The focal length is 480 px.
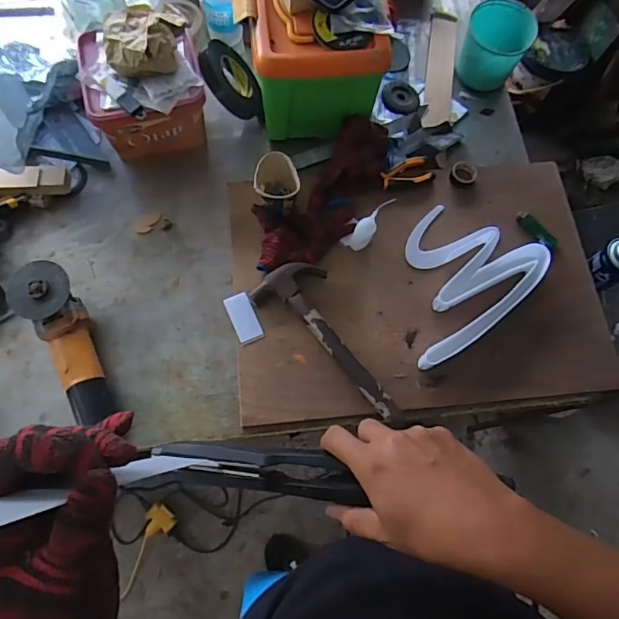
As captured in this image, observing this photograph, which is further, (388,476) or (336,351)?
(336,351)

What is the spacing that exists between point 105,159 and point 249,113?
0.895 ft

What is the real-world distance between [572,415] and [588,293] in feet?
2.585

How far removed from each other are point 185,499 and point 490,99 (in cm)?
123.4

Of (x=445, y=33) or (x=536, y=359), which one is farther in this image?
(x=445, y=33)

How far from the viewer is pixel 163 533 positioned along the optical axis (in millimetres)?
1291

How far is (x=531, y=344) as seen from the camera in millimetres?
787

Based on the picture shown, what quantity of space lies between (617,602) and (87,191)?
89.0 cm

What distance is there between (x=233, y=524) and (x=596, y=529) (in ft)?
3.406

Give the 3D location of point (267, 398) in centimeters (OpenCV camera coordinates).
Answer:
(-6.4, 13.4, 72.1)

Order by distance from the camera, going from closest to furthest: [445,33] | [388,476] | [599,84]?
[388,476] < [445,33] < [599,84]

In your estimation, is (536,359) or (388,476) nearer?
(388,476)

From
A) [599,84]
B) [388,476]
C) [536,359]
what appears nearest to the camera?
[388,476]

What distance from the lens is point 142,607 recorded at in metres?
1.252

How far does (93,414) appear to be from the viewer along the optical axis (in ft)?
2.229

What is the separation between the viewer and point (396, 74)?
3.081ft

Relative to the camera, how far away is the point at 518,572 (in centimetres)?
30.6

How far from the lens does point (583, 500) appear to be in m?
1.413

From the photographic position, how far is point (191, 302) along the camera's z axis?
30.59 inches

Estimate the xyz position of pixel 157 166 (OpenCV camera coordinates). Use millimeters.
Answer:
(-274, -258, 860)

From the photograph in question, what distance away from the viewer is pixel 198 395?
73.5cm

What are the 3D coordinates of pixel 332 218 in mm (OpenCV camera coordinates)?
(39, -152, 807)

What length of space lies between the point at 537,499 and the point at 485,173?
1.072 meters
